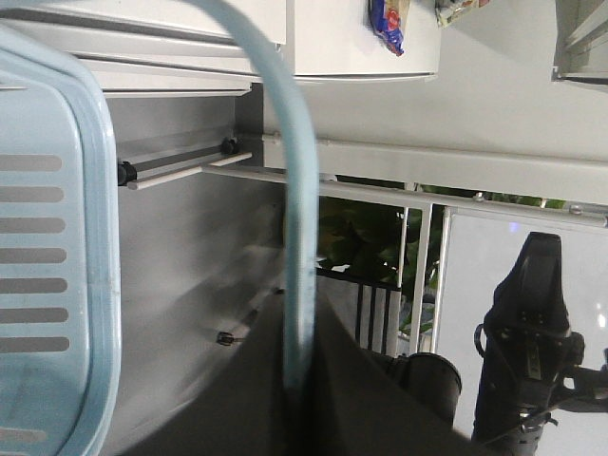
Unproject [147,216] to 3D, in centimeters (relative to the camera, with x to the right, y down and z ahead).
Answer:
(-40.6, 2.8, 130.4)

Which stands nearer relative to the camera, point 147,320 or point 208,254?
point 147,320

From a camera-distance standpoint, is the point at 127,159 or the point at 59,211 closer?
the point at 59,211

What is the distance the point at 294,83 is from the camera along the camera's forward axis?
88mm

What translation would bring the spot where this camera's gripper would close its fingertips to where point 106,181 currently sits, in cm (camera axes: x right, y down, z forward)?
(-10.5, -4.4, 14.3)

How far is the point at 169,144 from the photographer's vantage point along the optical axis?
133.0cm

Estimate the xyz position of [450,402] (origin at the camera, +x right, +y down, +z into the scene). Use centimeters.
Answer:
(14.6, 18.3, 43.5)

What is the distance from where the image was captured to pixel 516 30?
1.25 meters

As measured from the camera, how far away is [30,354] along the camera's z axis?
287mm

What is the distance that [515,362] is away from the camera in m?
0.37

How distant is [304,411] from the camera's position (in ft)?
0.28

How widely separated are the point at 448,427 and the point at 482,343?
0.40m

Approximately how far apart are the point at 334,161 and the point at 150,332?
0.77 metres

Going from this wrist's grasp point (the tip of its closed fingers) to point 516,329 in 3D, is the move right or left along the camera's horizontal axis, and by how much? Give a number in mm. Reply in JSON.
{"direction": "right", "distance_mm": 177}

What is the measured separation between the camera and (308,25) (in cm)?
50.7

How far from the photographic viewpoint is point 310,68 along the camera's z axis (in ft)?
1.69

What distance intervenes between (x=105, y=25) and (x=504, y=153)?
126.8cm

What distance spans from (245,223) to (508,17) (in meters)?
1.09

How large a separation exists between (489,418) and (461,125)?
1.09 meters

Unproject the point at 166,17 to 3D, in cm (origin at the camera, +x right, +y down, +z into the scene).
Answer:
(-8.4, -12.6, 31.3)

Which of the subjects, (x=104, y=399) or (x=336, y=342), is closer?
(x=336, y=342)

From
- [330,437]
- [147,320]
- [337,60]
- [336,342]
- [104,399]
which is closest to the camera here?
[330,437]

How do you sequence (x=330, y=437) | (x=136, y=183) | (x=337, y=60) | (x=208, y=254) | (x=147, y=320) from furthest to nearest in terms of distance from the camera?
(x=208, y=254) → (x=147, y=320) → (x=136, y=183) → (x=337, y=60) → (x=330, y=437)

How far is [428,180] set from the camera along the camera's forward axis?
4.635 ft

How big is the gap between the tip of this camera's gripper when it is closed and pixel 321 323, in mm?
25

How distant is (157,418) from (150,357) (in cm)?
22.3

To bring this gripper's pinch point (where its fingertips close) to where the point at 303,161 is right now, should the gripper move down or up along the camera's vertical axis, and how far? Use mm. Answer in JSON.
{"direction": "up", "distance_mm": 38}
